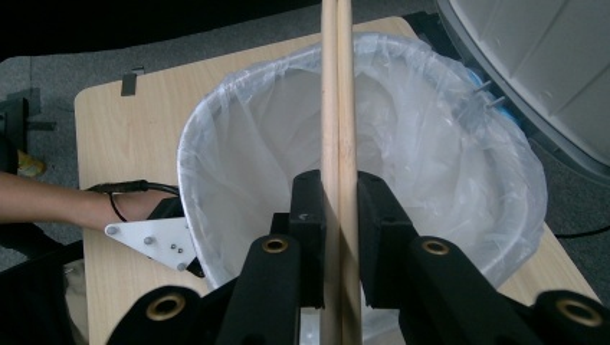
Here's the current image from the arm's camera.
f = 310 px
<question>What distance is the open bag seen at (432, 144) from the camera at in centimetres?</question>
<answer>24.6</answer>
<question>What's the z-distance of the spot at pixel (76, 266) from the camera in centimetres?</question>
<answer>49.9</answer>
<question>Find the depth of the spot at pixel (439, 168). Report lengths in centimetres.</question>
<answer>25.0</answer>
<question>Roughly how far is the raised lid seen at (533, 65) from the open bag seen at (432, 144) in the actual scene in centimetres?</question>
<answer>8.8</answer>
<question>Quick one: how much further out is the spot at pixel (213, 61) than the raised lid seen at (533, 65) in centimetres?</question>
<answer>36.7</answer>
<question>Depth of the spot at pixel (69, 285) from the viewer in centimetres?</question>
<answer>46.3</answer>
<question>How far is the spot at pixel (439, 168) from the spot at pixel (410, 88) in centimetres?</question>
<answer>6.8</answer>
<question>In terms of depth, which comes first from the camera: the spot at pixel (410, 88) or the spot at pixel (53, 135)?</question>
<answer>spot at pixel (410, 88)</answer>
